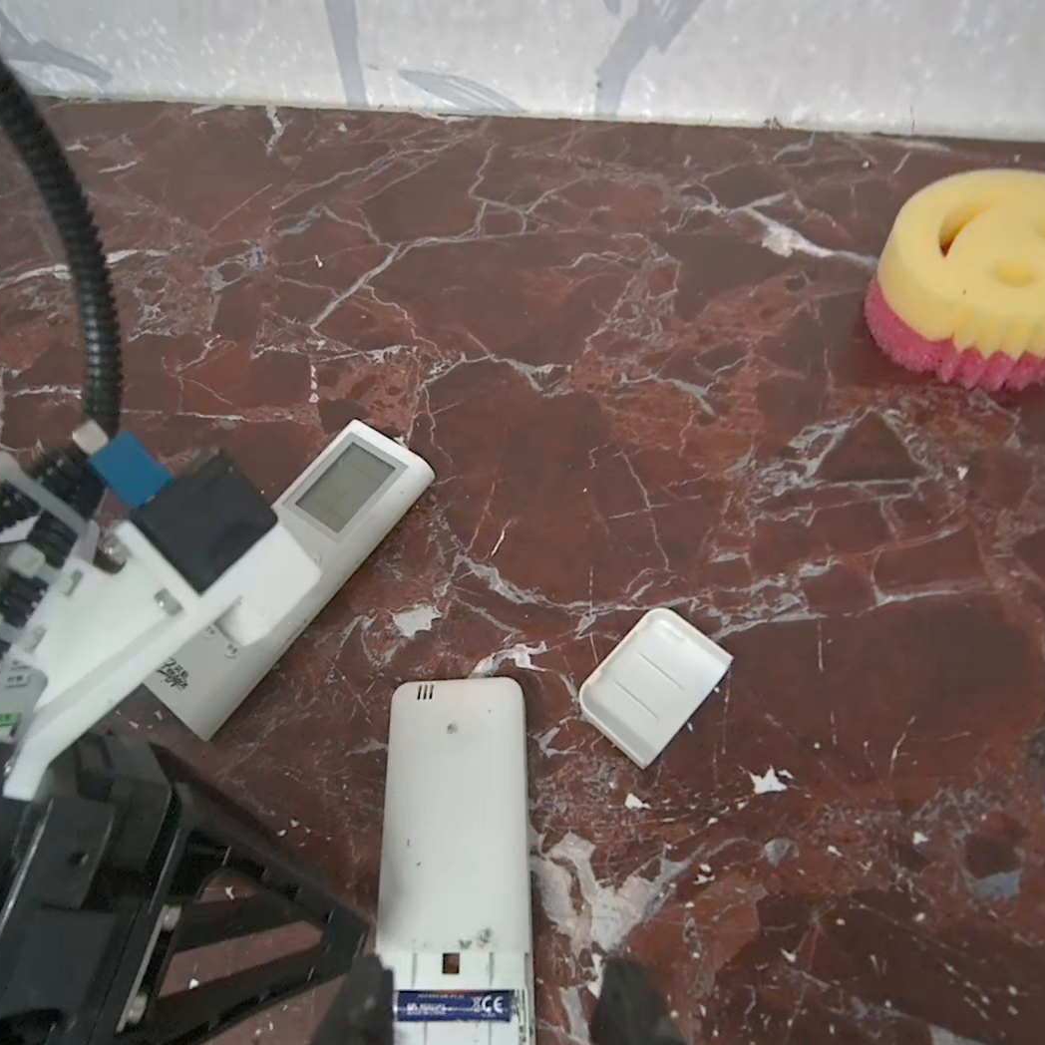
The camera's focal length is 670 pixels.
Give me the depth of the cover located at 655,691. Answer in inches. Somewhere near 10.5 in.
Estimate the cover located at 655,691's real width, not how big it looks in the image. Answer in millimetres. 39 mm
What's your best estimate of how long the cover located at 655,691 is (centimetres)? Best guess, 5.7 cm.
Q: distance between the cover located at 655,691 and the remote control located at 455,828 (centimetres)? About 9.3 cm, straight-line.
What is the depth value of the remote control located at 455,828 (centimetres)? 24.4 cm from the camera.
